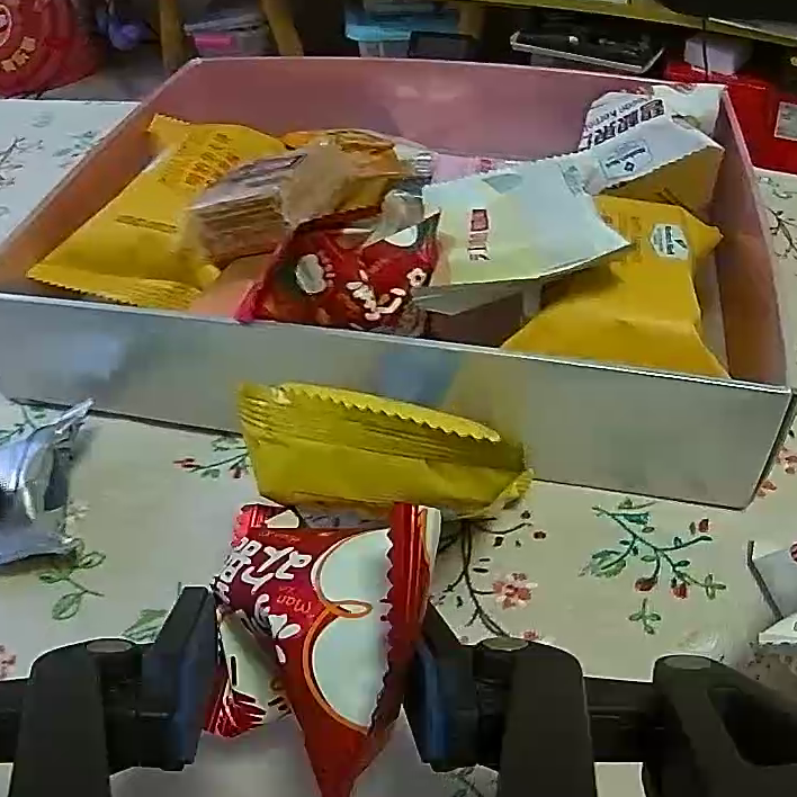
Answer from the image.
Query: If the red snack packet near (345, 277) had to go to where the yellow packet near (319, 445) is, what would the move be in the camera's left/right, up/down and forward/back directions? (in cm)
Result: Left by 0.7 centimeters, down by 4.2 centimeters and back by 5.4 centimeters
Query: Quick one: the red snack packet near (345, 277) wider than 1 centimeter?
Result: Yes
